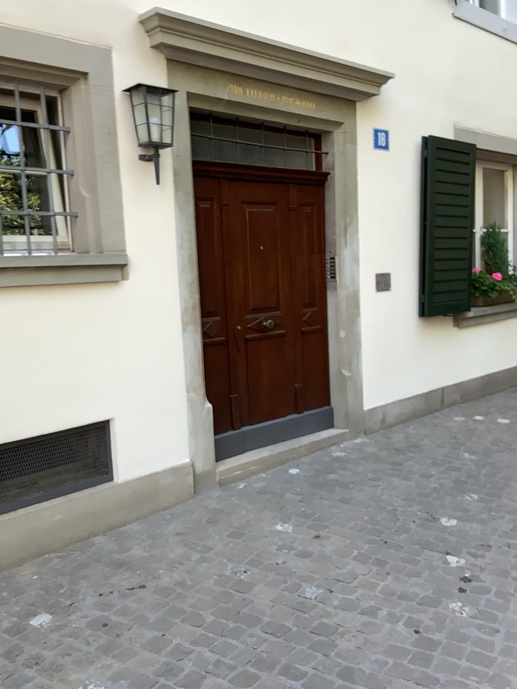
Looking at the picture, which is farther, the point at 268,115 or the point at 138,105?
the point at 268,115

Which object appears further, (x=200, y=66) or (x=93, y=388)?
(x=200, y=66)

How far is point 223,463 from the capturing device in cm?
465

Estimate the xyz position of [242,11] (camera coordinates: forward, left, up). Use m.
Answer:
(4.39, 0.10, 2.12)

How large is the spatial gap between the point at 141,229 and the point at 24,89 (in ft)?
3.08

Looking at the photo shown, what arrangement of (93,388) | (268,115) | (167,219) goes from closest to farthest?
(93,388)
(167,219)
(268,115)

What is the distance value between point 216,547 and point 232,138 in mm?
2636

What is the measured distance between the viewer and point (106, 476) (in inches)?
155

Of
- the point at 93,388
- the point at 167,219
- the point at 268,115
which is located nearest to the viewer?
the point at 93,388

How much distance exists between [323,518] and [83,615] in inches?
57.0

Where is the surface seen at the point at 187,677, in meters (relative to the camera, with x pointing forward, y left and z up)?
(2.51, 0.25, -1.19)

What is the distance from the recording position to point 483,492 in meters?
4.19

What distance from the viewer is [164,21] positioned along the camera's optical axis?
386 cm

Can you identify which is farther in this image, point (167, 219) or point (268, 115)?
point (268, 115)

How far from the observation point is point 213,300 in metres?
4.62

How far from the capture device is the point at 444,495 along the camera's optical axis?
4.16 m

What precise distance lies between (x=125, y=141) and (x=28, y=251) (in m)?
0.83

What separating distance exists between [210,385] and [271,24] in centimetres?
241

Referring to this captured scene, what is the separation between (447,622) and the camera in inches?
111

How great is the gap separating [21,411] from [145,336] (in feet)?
2.79

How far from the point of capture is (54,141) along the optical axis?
12.4ft

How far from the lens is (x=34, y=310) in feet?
11.6

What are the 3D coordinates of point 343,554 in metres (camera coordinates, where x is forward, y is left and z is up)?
(3.44, -0.42, -1.03)
